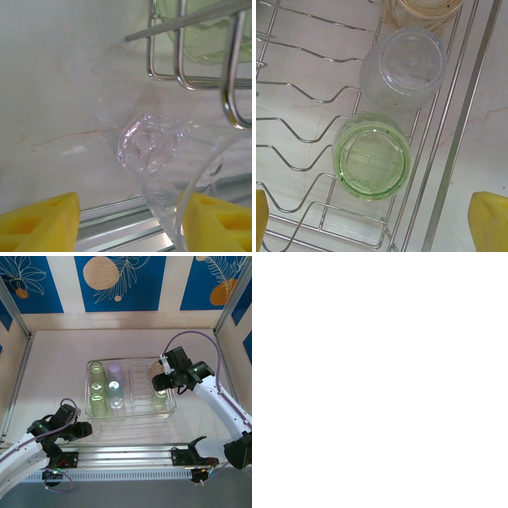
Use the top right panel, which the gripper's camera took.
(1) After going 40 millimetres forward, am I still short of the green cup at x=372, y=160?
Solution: Yes
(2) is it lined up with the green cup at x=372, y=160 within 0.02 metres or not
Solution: No
